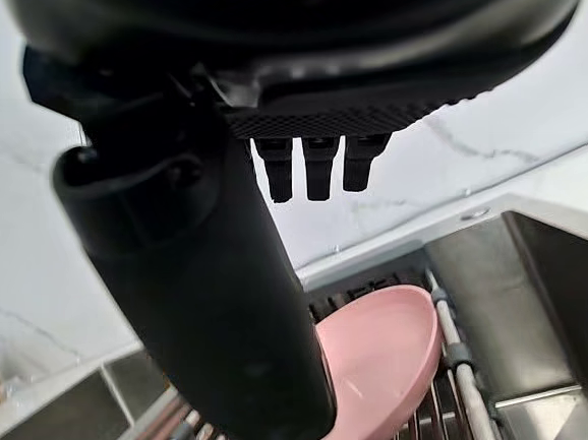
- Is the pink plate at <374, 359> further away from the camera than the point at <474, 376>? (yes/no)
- yes
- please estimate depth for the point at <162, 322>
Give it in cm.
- 6.1 centimetres, roughly.
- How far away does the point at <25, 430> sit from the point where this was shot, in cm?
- It's roughly 47.8 centimetres from the lens.
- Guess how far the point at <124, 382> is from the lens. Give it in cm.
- Roughly 56.7 centimetres.
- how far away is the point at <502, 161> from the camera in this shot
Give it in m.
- The depth is 0.403 metres.
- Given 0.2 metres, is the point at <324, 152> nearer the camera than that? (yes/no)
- yes
